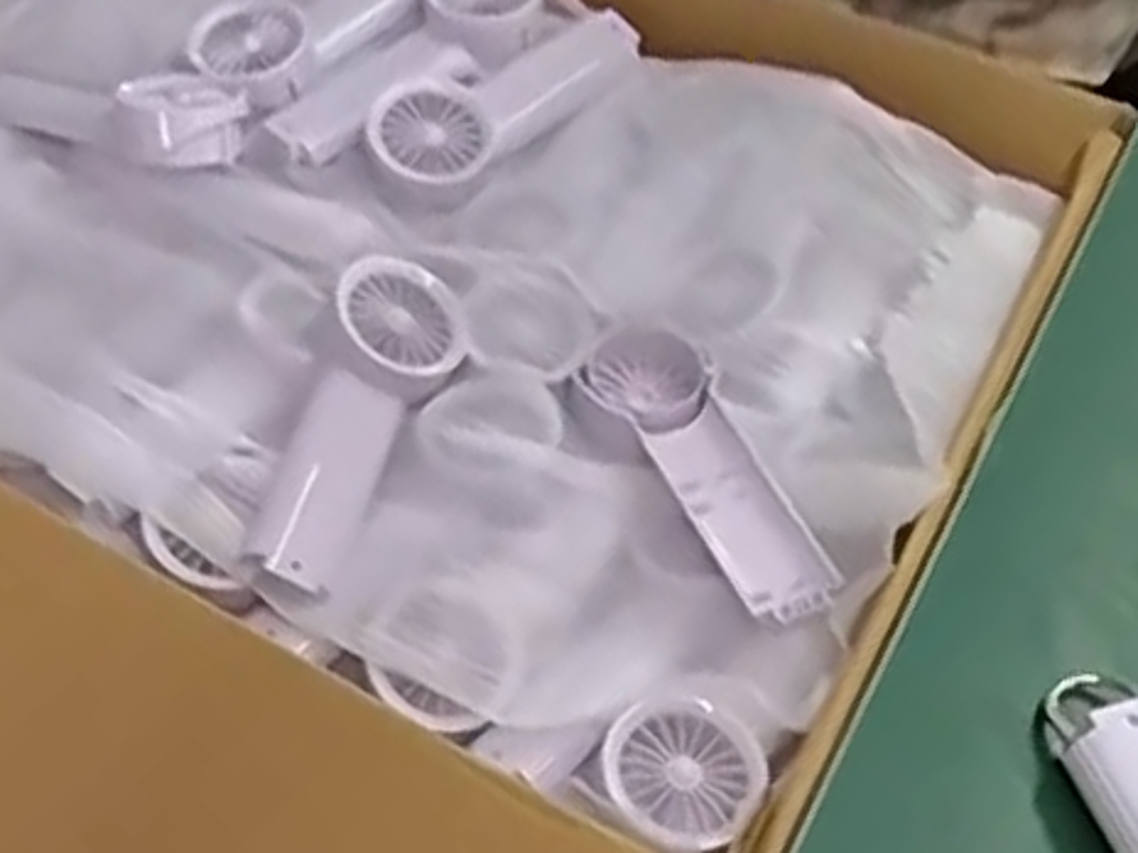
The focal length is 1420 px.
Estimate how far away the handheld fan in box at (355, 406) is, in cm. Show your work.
Endpoints: (427, 269), (274, 577)
Actual size ~ 14.7 cm
Size in the image = sqrt((427 - 274)**2 + (577 - 269)**2) = 344 px
Depth = focal length * actual size / size in the image = 1420 * 14.7 / 344 = 60.7 cm
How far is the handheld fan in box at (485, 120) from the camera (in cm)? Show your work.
Endpoints: (385, 184), (614, 11)
Actual size ~ 14.7 cm
Size in the image = sqrt((614 - 385)**2 + (184 - 11)**2) = 287 px
Depth = focal length * actual size / size in the image = 1420 * 14.7 / 287 = 72.7 cm
